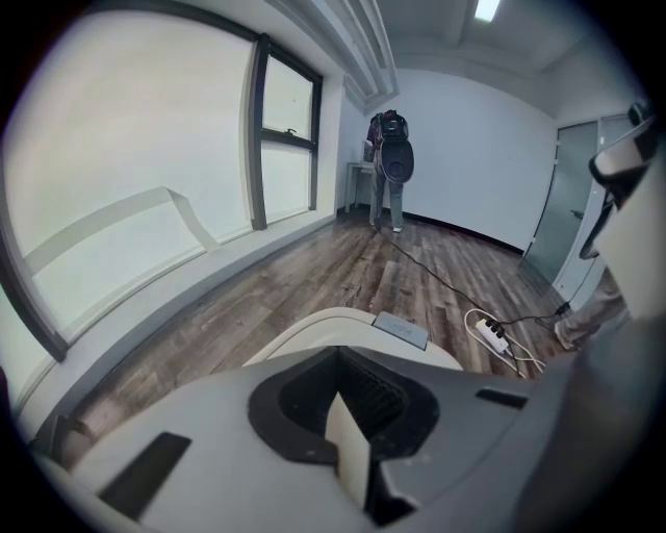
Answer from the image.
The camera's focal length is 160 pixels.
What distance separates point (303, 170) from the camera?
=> approximately 168cm
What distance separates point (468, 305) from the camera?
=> approximately 77cm
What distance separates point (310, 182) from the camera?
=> approximately 183cm
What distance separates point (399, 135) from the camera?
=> approximately 121cm
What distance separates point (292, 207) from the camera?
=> approximately 175cm
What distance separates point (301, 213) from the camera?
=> approximately 185cm
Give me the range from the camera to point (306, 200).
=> approximately 194cm
